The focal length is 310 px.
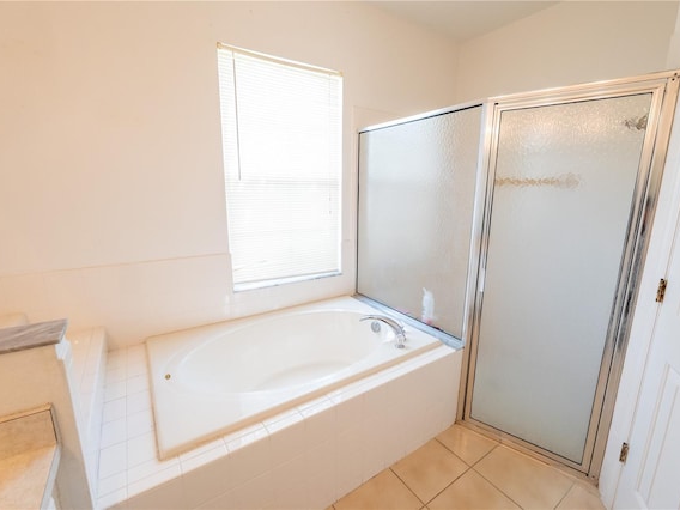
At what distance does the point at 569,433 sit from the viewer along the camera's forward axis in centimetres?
147

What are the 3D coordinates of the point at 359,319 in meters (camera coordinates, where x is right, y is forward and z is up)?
(0.14, 2.14, -0.44)

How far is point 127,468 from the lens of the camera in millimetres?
1023

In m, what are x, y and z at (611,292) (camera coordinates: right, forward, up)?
(1.12, 1.25, -0.16)

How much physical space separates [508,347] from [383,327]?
70 centimetres

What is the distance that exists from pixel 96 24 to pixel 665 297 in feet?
8.32

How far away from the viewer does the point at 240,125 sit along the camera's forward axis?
185 cm

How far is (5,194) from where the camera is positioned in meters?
1.40

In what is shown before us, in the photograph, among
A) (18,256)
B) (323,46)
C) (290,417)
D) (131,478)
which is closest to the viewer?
(131,478)

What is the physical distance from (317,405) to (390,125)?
1.67m

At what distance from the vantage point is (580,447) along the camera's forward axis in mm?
1455

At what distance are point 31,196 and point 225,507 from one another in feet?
5.03

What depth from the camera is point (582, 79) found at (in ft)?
6.22

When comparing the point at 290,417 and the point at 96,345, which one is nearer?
the point at 290,417

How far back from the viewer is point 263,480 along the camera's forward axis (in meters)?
1.15

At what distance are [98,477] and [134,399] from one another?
0.39 meters

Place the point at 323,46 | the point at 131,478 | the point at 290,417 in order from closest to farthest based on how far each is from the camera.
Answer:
the point at 131,478
the point at 290,417
the point at 323,46

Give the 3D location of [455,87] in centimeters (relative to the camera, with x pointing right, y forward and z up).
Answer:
(97, 259, 139)

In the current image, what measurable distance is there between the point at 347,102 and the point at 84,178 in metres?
1.56

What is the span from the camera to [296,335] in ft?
6.99

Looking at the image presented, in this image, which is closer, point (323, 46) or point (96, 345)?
point (96, 345)

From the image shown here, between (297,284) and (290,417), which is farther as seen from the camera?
(297,284)

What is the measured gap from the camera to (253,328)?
199cm
